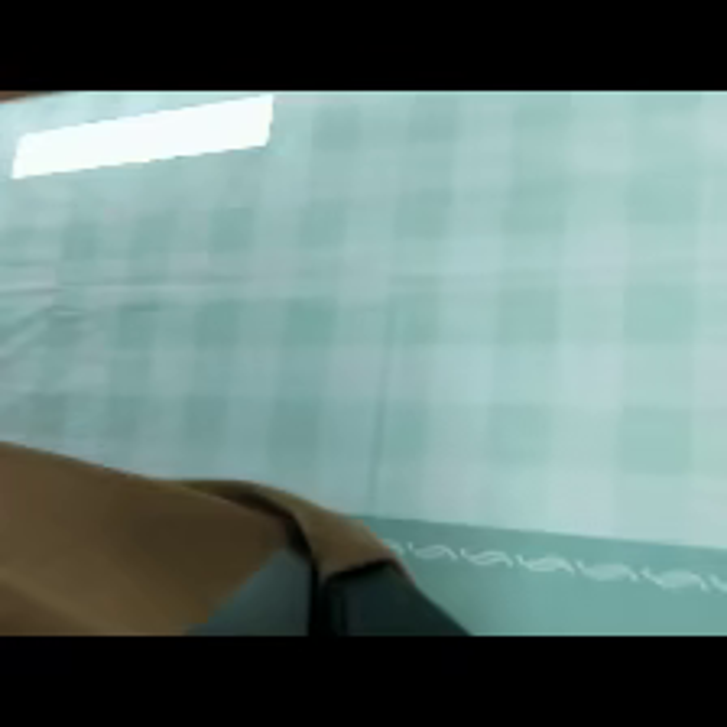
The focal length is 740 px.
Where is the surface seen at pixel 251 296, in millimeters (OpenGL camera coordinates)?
(-49, 82, -569)

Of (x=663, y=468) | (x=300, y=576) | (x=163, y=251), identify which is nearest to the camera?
(x=300, y=576)

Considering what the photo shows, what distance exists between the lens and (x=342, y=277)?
1.778 feet

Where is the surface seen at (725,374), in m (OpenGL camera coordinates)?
(0.236, 0.017, -0.430)

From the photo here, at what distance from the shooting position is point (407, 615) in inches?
5.47

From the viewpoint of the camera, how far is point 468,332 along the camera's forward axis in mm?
497

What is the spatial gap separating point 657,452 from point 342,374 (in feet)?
0.69

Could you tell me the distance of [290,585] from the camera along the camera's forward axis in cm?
15.4

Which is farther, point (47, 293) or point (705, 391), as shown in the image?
point (47, 293)

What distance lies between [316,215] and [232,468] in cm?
20.1

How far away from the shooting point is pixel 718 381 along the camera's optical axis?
1.414 feet

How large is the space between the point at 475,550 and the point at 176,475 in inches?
9.07

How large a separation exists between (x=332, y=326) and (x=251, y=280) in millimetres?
80

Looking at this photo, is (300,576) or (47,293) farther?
(47,293)

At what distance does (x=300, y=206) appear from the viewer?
22.45 inches

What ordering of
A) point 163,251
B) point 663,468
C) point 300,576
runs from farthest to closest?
point 163,251
point 663,468
point 300,576

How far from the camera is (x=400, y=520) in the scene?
48.8 centimetres

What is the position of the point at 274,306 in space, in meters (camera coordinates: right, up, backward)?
(-0.031, 0.073, -0.560)

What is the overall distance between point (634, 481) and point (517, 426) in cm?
7.5

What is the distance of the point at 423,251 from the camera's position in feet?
1.71

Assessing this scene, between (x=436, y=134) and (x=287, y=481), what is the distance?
0.899ft

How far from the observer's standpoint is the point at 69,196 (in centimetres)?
66.5
